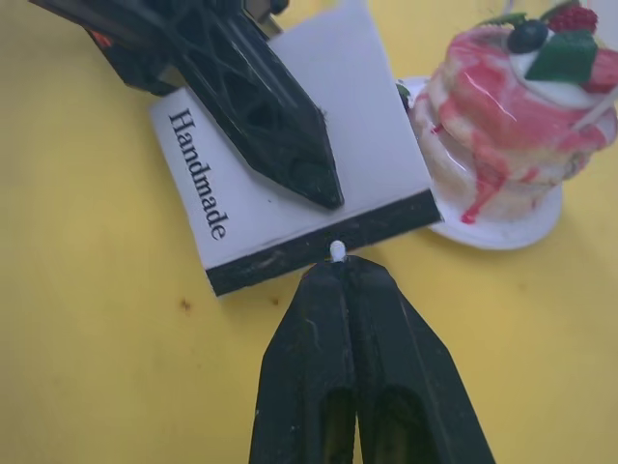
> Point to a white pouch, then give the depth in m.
I don't see the white pouch anywhere in the frame.
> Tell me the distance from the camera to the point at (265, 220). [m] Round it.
About 0.12 m from the camera.
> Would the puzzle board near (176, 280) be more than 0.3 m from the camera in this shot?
No puzzle board in view, so I can't say.
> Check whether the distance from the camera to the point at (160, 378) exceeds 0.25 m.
nope
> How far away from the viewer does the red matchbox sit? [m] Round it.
There isn't a red matchbox in this view.
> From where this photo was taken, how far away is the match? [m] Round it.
The depth is 0.11 m.
